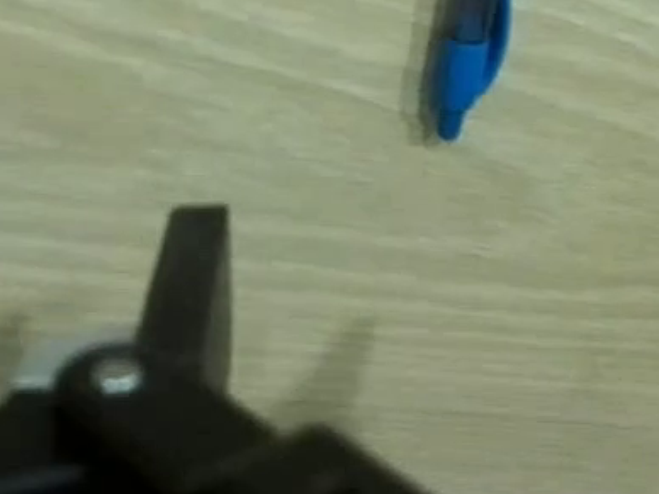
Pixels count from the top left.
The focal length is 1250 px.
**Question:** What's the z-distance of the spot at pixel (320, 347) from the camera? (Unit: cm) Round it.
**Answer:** Approximately 35 cm.

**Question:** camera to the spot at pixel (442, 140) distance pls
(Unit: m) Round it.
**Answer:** It's 0.30 m away.

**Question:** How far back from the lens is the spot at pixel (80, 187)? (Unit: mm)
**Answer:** 278 mm from the camera.

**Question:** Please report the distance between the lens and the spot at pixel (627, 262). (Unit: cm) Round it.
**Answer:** About 37 cm from the camera.

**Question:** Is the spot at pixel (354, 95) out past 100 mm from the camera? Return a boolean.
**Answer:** True

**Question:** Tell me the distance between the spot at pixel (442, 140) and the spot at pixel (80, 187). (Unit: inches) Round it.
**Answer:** Just about 3 in.

